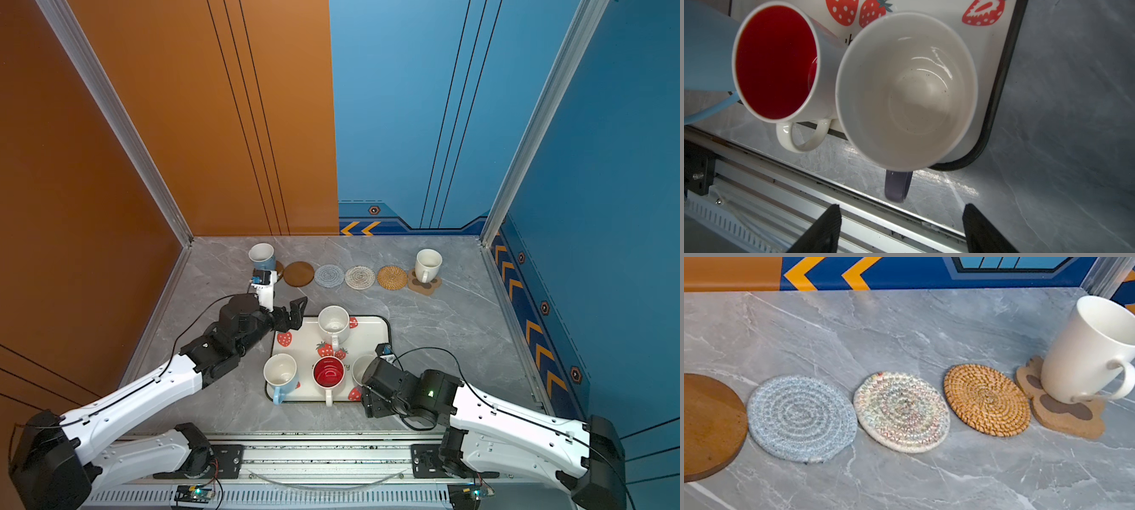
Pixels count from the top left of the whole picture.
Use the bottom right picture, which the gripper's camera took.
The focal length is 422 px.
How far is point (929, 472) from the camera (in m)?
0.413
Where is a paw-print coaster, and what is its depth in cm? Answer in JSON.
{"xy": [1071, 417], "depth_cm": 50.5}
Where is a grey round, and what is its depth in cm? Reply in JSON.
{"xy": [801, 419], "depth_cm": 41.1}
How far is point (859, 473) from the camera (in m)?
0.395
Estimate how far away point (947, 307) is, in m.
0.613
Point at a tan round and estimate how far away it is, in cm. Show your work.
Position in the image: (986, 400)
Endpoints: (946, 373), (1027, 427)
Apparent size = √((1027 − 946)² + (427 − 373)²) = 97 px
Real size ≈ 10.8 cm
Distance from the camera = focal length × real size / apparent size = 422 × 10.8 / 97 = 47.0 cm
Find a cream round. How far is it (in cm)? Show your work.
Position in the image: (902, 411)
Endpoints: (867, 378), (936, 446)
Apparent size = √((936 − 867)² + (446 − 378)²) = 97 px
Real size ≈ 10.3 cm
Distance from the camera = focal length × real size / apparent size = 422 × 10.3 / 97 = 44.8 cm
